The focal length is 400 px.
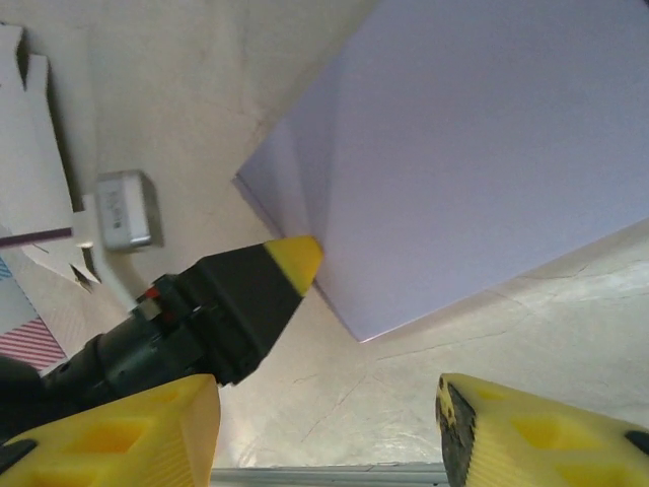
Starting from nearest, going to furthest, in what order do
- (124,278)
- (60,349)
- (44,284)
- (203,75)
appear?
(124,278) → (203,75) → (44,284) → (60,349)

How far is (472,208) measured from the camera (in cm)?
19.4

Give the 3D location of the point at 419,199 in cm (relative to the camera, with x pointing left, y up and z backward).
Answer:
(-5.1, 2.3, -20.4)

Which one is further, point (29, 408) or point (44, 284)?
point (44, 284)

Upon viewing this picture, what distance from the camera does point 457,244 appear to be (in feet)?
0.668

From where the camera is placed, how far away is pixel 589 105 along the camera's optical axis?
15.7 cm

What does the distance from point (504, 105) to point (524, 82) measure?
0.037 feet

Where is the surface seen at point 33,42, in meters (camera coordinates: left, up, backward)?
(0.271, 0.192, -0.375)

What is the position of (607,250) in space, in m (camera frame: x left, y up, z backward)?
(-0.136, -0.002, -0.186)

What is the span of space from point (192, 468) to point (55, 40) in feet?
1.373

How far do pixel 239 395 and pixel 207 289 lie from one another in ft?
0.839

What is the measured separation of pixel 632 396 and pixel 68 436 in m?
0.252

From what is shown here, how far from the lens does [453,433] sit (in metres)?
0.083

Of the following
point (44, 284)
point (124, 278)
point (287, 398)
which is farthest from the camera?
point (44, 284)

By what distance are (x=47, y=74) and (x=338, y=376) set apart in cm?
38.6

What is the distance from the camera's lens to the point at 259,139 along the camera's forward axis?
0.898 ft

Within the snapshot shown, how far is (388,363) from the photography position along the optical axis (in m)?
0.287

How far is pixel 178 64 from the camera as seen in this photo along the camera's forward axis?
11.28 inches

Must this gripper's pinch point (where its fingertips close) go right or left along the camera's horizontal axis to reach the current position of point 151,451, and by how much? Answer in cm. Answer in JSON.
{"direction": "left", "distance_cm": 2.8}

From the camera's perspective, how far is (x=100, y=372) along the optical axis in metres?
0.197

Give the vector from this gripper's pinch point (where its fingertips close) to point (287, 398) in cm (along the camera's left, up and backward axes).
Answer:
(3.2, -10.8, -27.8)

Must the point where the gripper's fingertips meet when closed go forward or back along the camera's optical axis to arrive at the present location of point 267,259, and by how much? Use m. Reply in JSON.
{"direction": "forward", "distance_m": 0.112}

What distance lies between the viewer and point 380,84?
0.194m

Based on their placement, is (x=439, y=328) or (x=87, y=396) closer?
(x=87, y=396)

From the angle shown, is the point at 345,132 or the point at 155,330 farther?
the point at 345,132

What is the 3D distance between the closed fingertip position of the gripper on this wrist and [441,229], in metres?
0.135

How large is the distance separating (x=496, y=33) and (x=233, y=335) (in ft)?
0.595
